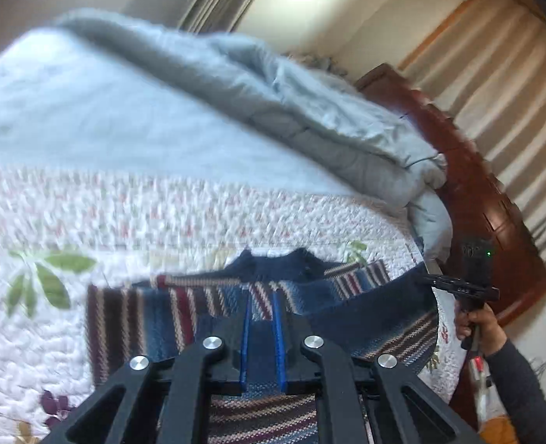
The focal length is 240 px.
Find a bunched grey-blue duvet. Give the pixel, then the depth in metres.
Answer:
(262, 106), 0.676 metres

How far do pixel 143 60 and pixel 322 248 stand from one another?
0.803m

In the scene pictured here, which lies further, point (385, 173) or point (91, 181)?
point (385, 173)

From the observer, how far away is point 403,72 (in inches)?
47.31

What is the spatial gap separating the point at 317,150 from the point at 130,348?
0.722 m

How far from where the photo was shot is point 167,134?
479 mm

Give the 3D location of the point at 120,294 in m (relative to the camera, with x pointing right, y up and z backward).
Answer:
(-0.156, -0.073, -0.201)

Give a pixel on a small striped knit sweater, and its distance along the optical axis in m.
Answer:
(137, 320), 0.204 m

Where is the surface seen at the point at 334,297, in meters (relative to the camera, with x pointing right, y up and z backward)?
(0.112, -0.133, -0.403)

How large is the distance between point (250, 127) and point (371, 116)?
0.491 metres

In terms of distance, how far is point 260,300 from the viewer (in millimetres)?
311

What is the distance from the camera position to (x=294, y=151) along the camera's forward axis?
0.741 meters

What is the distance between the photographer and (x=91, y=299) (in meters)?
0.174

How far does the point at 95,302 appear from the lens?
17.5 centimetres

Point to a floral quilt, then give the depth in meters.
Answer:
(67, 223), 0.233 meters

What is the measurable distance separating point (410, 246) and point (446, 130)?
85.6 centimetres

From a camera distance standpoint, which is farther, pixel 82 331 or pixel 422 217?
pixel 422 217

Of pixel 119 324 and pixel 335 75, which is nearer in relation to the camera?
pixel 119 324

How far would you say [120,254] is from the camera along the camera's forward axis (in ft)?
0.857

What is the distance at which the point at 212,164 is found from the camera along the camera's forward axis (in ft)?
1.615
